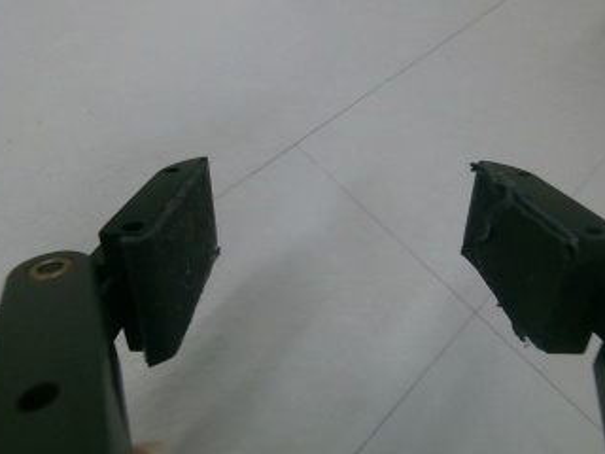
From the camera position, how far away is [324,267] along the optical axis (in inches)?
5.67

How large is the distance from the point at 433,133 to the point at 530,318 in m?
0.108

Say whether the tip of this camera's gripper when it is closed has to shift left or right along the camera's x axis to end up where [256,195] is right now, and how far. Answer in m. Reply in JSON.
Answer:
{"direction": "left", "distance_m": 0.025}

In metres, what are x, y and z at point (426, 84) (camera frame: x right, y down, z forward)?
(0.057, -0.066, 0.188)

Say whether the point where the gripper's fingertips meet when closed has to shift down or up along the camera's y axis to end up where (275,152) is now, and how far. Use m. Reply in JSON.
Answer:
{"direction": "up", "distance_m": 0.025}

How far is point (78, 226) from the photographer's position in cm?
14.3

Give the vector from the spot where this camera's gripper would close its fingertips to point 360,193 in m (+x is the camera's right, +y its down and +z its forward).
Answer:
(0.015, -0.008, 0.051)

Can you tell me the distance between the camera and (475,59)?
0.651ft

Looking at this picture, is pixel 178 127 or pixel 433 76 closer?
pixel 178 127

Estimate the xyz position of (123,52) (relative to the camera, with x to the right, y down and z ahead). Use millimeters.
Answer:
(-78, -76, 180)

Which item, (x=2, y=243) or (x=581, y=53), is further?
(x=581, y=53)

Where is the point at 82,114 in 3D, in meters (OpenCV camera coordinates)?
(-0.087, -0.045, 0.164)

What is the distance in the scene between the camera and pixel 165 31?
0.189 metres

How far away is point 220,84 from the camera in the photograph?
177 mm

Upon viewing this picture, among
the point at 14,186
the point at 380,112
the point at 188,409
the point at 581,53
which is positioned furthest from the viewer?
the point at 581,53

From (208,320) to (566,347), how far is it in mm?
98

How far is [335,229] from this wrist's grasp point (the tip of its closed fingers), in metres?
0.044

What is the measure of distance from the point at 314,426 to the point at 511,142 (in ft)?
0.464

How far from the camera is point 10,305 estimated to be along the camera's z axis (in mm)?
68

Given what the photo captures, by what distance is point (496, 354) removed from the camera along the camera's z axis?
13.5 centimetres

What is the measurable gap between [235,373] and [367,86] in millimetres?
133

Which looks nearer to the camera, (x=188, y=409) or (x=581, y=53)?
(x=188, y=409)

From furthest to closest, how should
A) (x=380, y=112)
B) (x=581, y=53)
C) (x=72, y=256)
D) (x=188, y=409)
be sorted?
(x=581, y=53)
(x=380, y=112)
(x=188, y=409)
(x=72, y=256)

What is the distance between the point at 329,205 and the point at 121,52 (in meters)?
0.115

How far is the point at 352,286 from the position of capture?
0.464 feet

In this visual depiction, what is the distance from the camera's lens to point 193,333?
0.427 feet

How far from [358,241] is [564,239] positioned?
0.263ft
